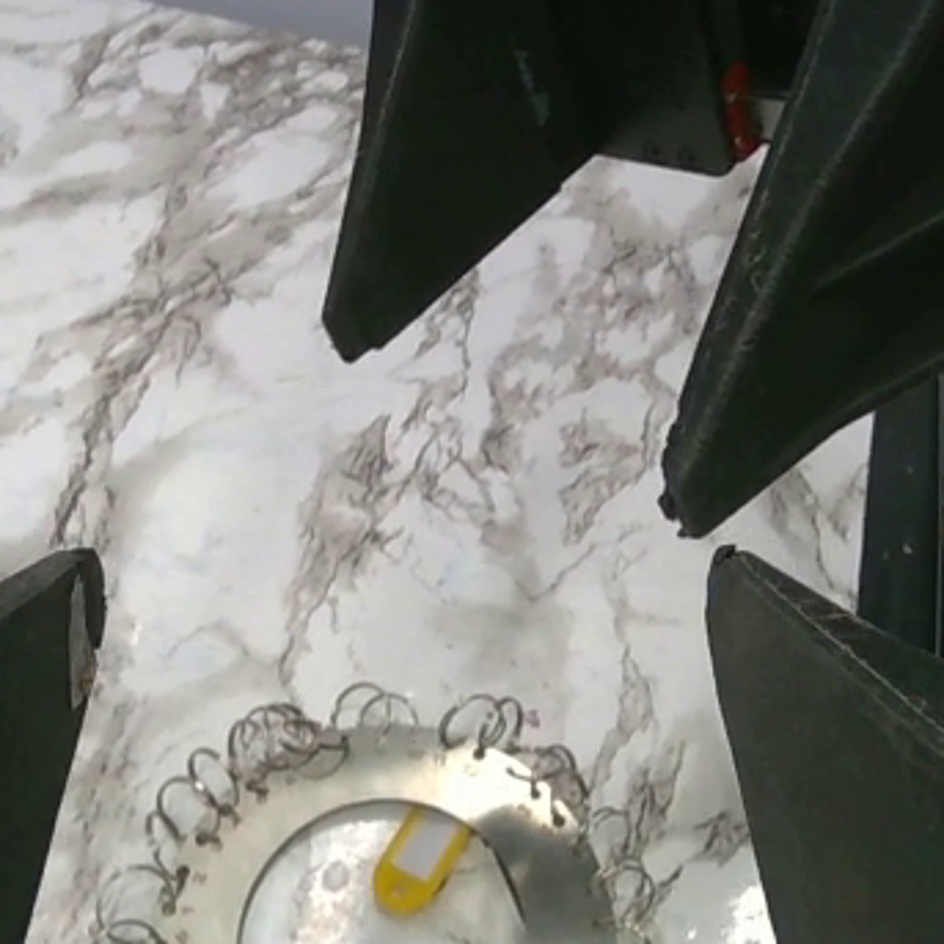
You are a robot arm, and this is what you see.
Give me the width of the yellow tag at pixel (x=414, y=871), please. Something like 0.021 m.
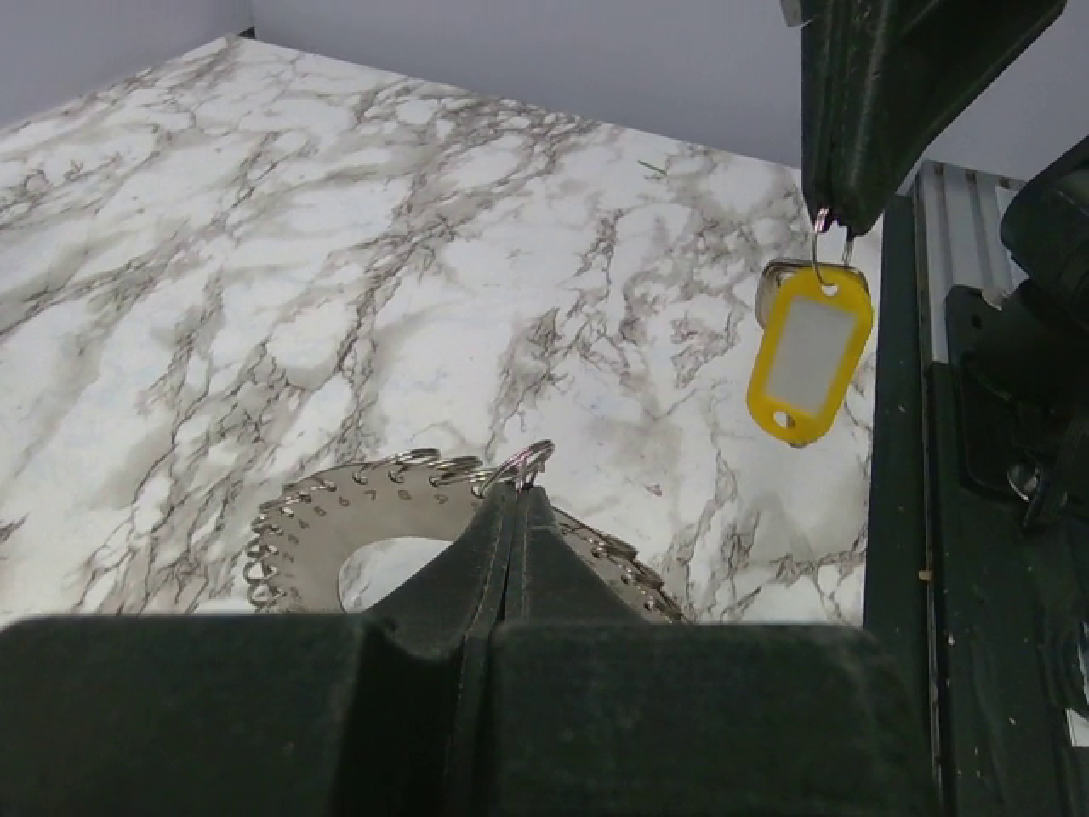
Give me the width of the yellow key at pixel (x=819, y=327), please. Something like 0.021 m.
